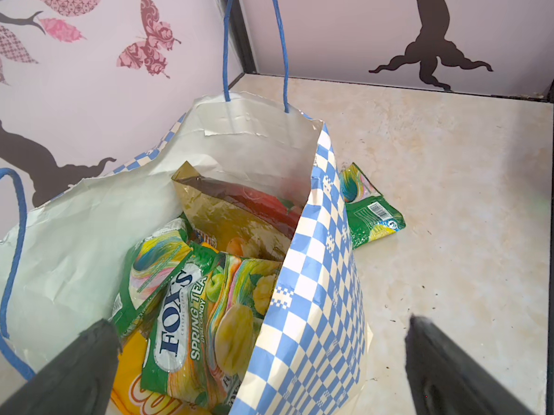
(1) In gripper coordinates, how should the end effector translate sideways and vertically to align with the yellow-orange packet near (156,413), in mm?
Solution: left by 89, down by 229
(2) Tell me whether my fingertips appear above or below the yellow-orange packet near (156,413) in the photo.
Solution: above
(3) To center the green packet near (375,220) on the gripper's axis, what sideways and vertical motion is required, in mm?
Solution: right by 176, down by 194
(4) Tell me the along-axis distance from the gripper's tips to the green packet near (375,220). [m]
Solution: 0.312
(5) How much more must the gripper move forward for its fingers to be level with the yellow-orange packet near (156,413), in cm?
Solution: 9.3
